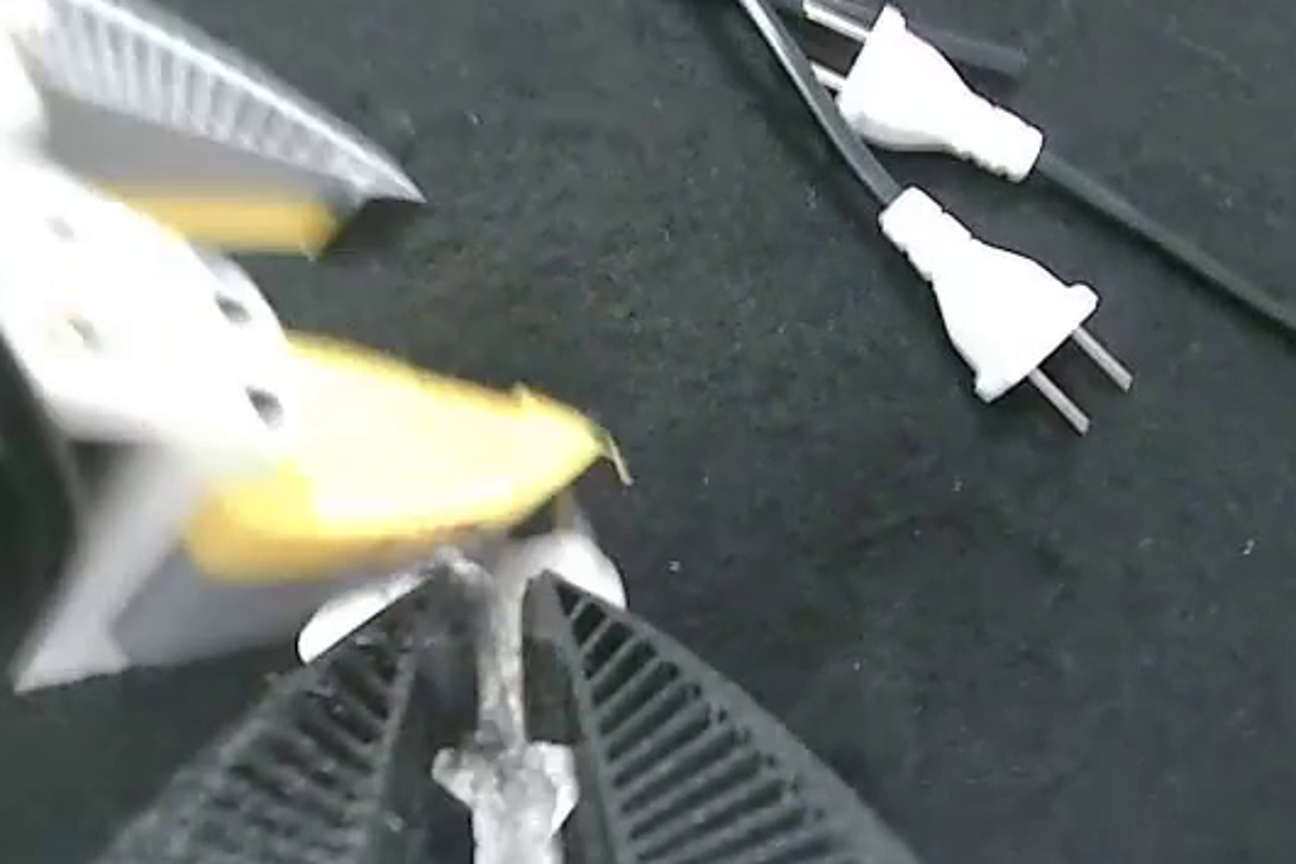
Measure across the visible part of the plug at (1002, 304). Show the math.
True size ≈ 2.1 cm
Endpoints: (969, 363), (1029, 259)
Apparent size = √((1029 − 969)² + (363 − 259)²) = 120 px
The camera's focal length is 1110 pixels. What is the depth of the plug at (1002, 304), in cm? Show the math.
Distance = focal length × true size / apparent size = 1110 × 2.1 / 120 = 19.4 cm
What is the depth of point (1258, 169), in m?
0.223
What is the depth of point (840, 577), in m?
0.193
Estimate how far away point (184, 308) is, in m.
0.091
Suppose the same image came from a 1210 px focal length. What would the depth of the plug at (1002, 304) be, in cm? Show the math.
Distance = focal length × true size / apparent size = 1210 × 2.1 / 120 = 21.2 cm
